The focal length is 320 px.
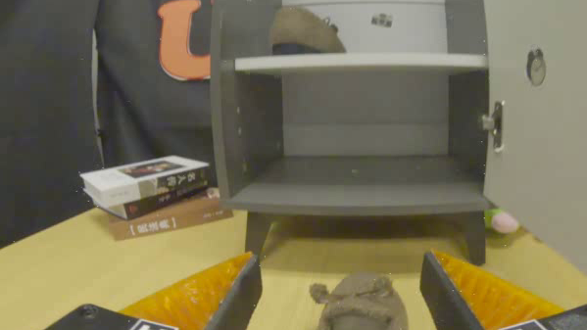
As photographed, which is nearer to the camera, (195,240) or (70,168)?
(195,240)

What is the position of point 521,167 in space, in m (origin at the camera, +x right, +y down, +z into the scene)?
(0.230, 0.010, 0.261)

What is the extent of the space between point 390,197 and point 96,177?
0.556 metres

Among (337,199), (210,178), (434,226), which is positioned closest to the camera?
(337,199)

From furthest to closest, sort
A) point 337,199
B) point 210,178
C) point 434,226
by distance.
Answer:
point 210,178, point 434,226, point 337,199

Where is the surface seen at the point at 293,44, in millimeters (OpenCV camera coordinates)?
(-4, -186, 401)

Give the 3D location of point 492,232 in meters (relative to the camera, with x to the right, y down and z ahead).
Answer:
(0.348, 0.151, 0.473)

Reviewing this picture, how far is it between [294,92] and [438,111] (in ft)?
0.958

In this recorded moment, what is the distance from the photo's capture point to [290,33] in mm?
395

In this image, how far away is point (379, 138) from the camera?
60.9cm

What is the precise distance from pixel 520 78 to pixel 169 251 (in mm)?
594

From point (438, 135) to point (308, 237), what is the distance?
1.117 ft

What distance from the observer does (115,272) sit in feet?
1.376

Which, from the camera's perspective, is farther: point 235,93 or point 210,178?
point 210,178

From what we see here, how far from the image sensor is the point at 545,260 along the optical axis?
352 mm

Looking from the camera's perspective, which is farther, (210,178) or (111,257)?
(210,178)

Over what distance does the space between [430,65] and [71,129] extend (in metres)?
0.988

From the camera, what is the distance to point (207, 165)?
0.698 metres

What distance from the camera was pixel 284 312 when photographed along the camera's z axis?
34.9cm

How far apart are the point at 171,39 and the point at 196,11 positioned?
12.5 cm

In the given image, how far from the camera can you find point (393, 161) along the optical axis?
578 millimetres

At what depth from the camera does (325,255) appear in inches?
19.09

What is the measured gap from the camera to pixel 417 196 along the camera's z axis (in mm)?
401
